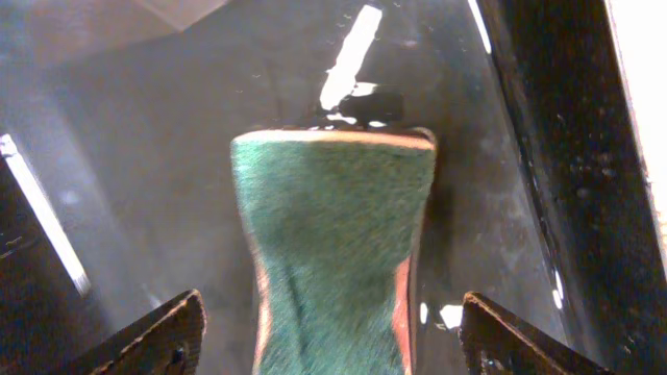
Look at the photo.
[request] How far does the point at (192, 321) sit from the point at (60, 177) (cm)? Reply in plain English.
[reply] The real-world distance between the point at (60, 177) and the point at (192, 321) is approximately 8.4 centimeters.
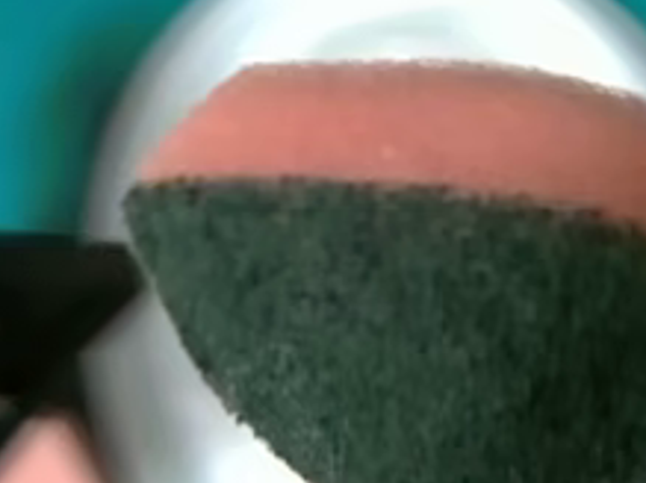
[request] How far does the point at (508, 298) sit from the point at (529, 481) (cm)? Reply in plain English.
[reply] The real-world distance between the point at (529, 481) and the point at (508, 298) is approximately 1.5 centimeters.
